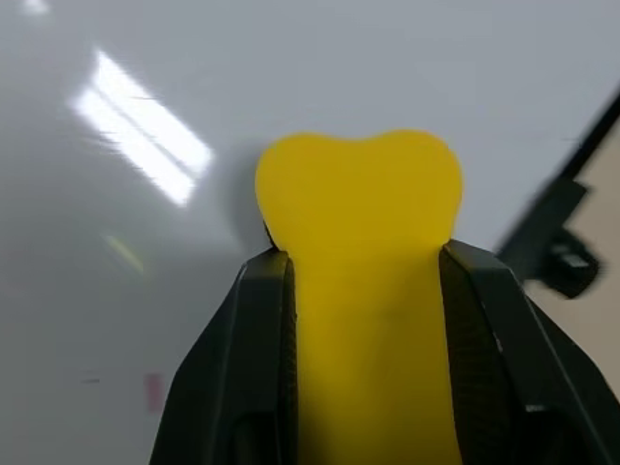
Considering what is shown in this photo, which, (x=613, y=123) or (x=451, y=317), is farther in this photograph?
(x=613, y=123)

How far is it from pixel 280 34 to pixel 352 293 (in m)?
0.058

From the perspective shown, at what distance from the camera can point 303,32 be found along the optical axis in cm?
11.4

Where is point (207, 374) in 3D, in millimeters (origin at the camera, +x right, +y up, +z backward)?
(-13, -17, -67)

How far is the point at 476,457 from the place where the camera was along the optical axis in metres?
0.074

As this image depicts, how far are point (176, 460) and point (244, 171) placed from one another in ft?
0.206

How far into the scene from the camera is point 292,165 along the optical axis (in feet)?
0.321

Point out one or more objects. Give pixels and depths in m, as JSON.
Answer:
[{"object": "eraser", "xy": [361, 296], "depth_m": 0.094}]

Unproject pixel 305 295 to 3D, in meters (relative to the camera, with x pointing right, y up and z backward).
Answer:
(-0.001, -0.011, -0.093)

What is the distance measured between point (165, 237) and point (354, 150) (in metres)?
0.040

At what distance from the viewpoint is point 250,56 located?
0.366 feet

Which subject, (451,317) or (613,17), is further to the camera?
(613,17)

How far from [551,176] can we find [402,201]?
0.042 metres

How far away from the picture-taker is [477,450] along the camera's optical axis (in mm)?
74

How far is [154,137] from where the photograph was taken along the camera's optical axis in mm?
106

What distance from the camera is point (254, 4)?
0.370 feet

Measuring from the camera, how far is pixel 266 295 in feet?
0.255
